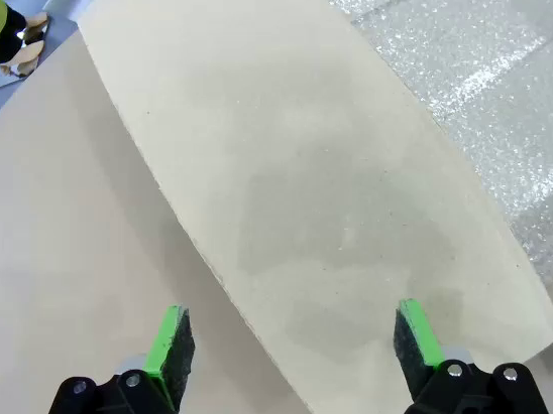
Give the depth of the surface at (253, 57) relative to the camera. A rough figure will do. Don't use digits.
Seventeen centimetres

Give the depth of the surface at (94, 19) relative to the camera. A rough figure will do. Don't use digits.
Twenty-one centimetres

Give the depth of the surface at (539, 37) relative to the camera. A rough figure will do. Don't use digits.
Twenty-two centimetres

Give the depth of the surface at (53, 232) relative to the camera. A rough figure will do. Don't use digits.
Twenty-eight centimetres

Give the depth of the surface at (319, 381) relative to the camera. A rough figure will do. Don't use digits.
Sixteen centimetres

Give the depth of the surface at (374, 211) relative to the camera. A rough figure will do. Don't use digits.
Fifteen centimetres

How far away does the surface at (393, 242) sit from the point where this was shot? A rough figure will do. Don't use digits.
Fifteen centimetres

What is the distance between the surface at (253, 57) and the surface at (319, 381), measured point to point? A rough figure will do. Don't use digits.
Sixteen centimetres

